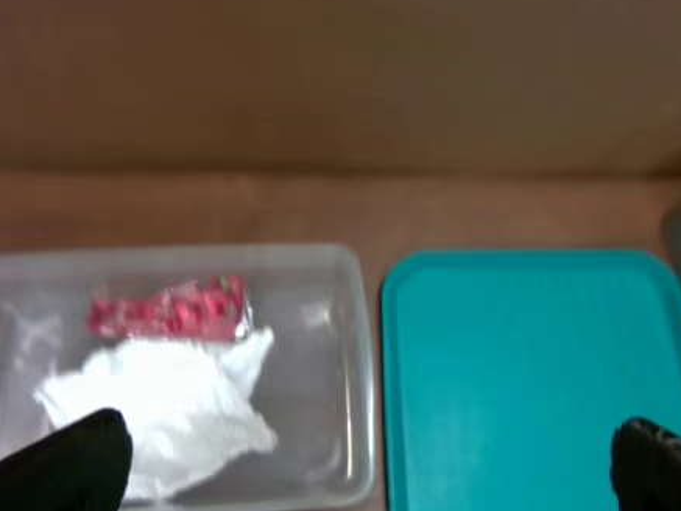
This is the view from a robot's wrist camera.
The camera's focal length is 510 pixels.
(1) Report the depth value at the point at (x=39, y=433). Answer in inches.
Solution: 17.2 inches.
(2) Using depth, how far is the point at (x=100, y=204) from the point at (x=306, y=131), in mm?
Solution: 227 millimetres.
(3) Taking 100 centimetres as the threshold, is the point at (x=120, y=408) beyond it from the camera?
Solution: No.
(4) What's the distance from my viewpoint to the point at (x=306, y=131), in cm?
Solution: 48.0 centimetres.
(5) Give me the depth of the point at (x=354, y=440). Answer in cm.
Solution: 43.8 centimetres.
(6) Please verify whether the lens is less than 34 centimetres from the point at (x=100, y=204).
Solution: No.
